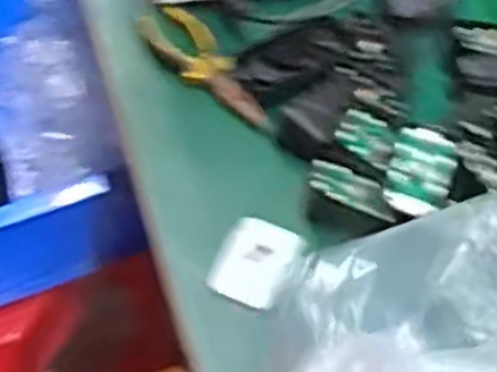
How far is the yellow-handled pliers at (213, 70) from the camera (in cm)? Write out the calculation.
Edges: (143, 15), (273, 131)
Actual size parallel to the image plane ≈ 14.4 cm
Size in the image = sqrt((273 - 143)^2 + (131 - 15)^2) = 174 px
Focal length ≈ 890 px
Depth = focal length * actual size / size in the image = 890 * 14.4 / 174 = 73.7 cm
